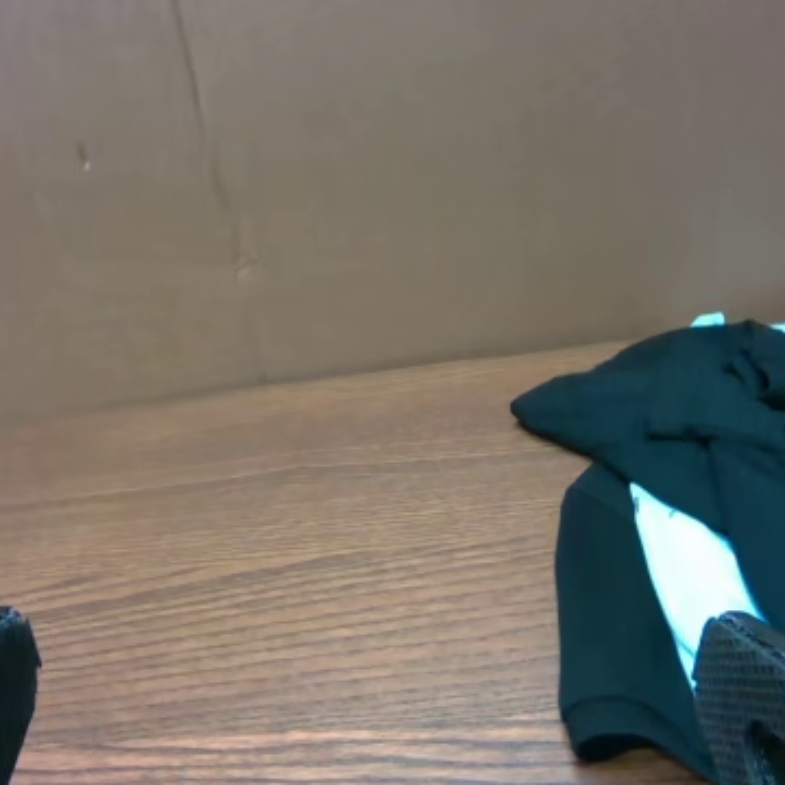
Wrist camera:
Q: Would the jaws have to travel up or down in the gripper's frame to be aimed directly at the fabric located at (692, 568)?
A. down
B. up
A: A.
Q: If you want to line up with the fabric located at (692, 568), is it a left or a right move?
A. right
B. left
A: A.
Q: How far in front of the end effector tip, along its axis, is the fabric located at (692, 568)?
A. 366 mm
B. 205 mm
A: B.
